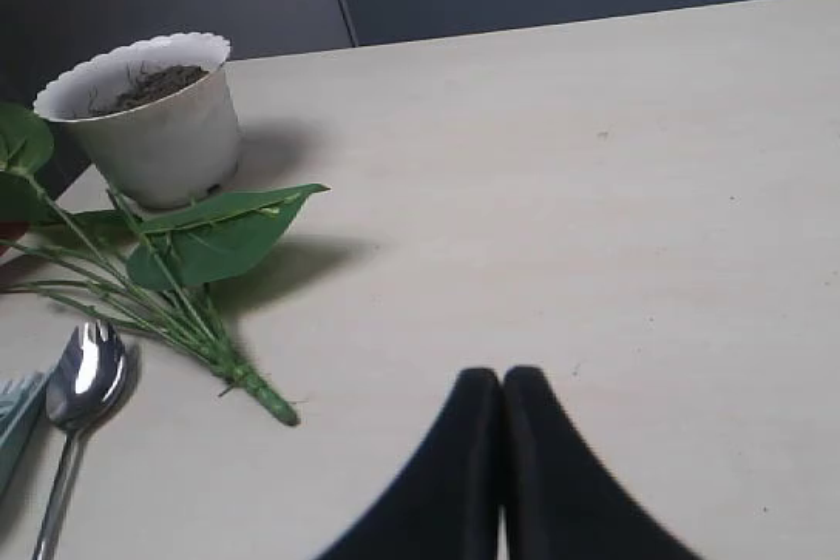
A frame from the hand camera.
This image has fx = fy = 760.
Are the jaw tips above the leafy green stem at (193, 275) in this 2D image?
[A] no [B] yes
[A]
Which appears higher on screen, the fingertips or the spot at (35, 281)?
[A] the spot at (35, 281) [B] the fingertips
[A]
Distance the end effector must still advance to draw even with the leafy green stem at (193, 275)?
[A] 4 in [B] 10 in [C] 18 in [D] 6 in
[B]
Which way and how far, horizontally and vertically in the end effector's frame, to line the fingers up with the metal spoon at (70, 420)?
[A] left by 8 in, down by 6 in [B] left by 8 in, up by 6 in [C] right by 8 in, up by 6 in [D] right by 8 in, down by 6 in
[A]
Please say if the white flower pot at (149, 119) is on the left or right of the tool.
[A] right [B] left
[B]
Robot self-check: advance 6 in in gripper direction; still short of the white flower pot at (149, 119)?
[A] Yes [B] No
[A]
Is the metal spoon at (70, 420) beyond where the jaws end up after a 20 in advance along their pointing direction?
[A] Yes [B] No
[B]
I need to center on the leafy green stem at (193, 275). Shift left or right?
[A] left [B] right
[A]
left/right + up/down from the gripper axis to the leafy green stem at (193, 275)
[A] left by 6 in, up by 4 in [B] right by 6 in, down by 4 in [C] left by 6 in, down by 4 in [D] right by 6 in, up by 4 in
[C]
